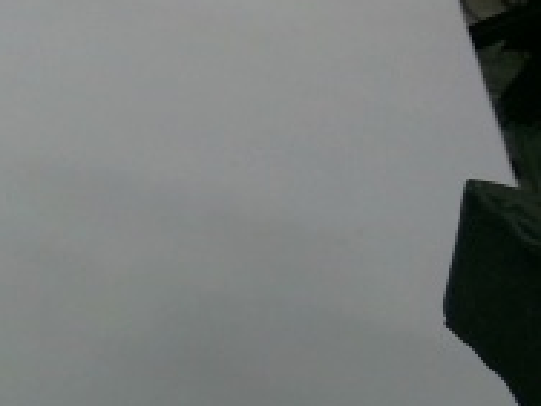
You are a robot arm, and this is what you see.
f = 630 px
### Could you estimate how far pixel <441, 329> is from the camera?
approx. 7.6 inches

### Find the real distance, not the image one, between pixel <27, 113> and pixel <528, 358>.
approx. 6.4 inches

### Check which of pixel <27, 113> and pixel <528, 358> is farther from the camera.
pixel <27, 113>

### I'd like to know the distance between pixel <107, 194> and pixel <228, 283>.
approx. 1.8 inches

